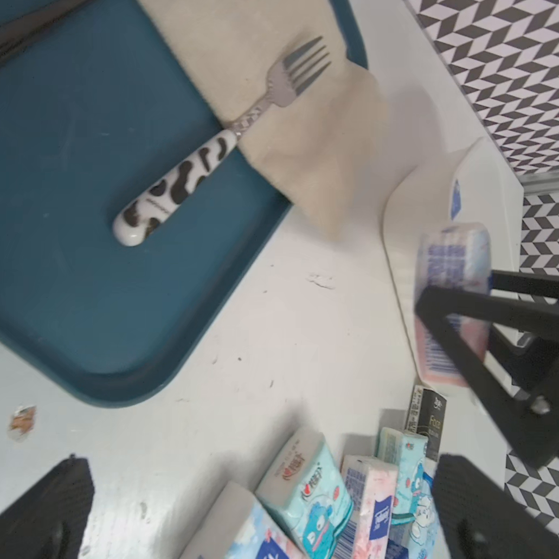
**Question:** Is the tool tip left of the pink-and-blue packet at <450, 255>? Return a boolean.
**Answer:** True

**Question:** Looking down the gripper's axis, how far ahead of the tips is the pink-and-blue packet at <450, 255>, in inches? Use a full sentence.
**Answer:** To be level with the pink-and-blue packet at <450, 255>, the gripper must still advance 4.3 in.

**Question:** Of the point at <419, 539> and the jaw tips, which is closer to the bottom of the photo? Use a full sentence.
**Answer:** The point at <419, 539> is nearer the bottom of the photo than the jaw tips.

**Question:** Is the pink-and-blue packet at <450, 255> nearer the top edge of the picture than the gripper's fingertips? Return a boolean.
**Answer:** True.

